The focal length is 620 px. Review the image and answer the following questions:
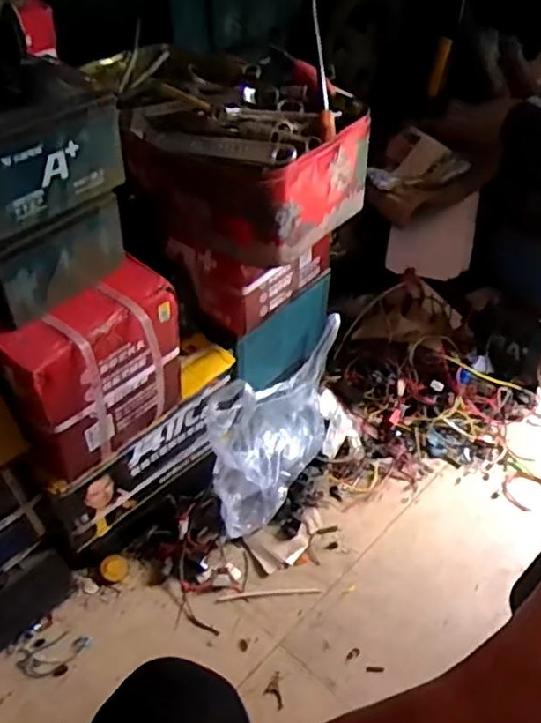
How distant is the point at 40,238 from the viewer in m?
0.621

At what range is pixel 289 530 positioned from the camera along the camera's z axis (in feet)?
3.353

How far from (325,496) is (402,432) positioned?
0.676 ft

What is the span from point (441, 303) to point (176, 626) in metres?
0.787

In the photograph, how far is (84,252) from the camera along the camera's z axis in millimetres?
677

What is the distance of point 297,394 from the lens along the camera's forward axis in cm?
105.8

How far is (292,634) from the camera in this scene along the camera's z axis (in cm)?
90.6

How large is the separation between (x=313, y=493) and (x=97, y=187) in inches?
24.85

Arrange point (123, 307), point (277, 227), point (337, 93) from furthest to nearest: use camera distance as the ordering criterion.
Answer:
point (337, 93) → point (277, 227) → point (123, 307)

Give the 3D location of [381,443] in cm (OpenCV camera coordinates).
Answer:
(20.9, 15.4, 115.8)

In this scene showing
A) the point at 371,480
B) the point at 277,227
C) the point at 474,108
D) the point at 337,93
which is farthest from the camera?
the point at 474,108

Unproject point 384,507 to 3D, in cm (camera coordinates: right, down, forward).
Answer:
(20.1, 25.7, 107.7)

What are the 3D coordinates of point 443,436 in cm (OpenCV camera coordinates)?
(32.7, 14.2, 116.9)

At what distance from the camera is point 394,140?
58.06 inches

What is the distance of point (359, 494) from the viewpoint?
3.572ft

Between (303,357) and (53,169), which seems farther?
(303,357)

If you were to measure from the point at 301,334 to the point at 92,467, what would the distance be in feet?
1.458

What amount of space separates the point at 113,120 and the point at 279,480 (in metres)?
0.572

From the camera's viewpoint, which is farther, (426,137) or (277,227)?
(426,137)

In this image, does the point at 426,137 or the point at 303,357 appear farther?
the point at 426,137

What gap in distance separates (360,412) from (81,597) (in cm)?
59.3

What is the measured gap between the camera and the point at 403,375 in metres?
1.188

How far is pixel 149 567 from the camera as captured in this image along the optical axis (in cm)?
98.0
